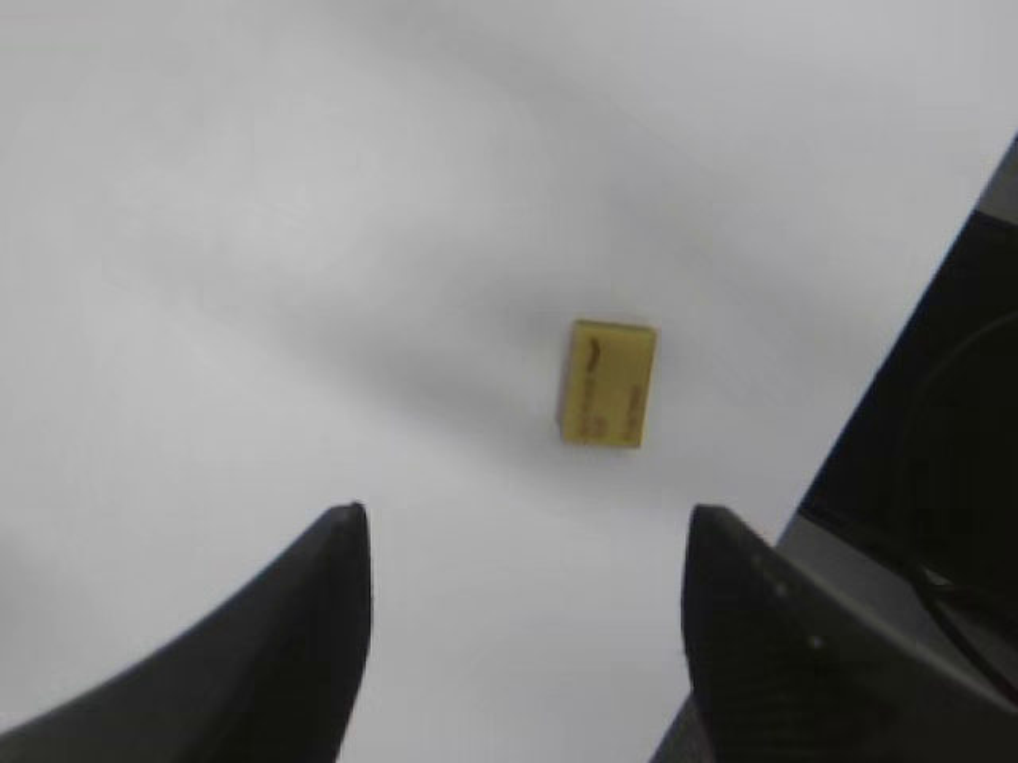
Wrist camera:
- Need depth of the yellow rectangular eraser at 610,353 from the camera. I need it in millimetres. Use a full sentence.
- The range from the camera to the yellow rectangular eraser at 610,353 is 199 mm.
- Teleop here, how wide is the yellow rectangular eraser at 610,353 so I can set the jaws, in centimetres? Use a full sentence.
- The true width of the yellow rectangular eraser at 610,353 is 2.1 cm.
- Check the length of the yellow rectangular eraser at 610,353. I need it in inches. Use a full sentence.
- Taking its longest dimension, the yellow rectangular eraser at 610,353 measures about 1.3 in.
